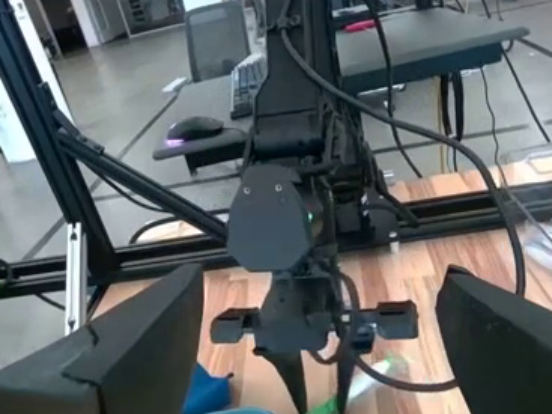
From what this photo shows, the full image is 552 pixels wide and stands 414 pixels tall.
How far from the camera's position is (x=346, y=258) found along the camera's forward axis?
648 millimetres

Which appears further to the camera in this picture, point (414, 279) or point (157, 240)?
point (157, 240)

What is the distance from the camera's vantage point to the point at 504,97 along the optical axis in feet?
10.785

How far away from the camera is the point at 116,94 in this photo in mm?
4516

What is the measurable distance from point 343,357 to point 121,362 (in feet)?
1.227

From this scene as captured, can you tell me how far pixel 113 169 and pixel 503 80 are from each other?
3622 millimetres

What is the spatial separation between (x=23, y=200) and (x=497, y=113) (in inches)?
126.52

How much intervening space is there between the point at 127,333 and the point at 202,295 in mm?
32

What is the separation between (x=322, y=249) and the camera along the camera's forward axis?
0.409 m

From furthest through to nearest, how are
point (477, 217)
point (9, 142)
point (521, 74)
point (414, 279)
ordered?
point (9, 142)
point (521, 74)
point (477, 217)
point (414, 279)

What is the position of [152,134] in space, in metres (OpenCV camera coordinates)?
(-0.902, -0.528, 3.561)

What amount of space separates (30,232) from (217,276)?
2.619 metres

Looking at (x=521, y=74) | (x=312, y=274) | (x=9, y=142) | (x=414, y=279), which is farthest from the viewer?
(x=9, y=142)

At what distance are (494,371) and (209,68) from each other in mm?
2957

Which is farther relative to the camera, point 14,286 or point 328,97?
point 14,286

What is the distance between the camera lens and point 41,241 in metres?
2.751

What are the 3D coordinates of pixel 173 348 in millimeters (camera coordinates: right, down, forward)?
(-18, 24, 85)

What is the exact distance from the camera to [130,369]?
0.220ft

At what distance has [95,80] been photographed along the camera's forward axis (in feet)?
16.101

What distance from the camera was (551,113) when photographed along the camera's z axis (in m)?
2.918

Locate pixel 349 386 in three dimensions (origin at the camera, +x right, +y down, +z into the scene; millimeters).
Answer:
(64, 156, 425)

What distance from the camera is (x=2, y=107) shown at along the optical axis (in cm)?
387.3

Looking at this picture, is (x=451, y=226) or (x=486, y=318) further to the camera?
(x=451, y=226)
